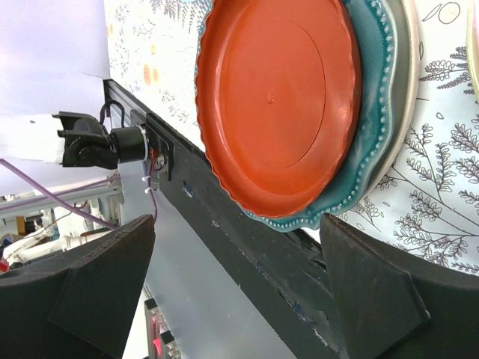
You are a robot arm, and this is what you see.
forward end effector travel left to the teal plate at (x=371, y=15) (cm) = 7
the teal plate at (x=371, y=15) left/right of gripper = right
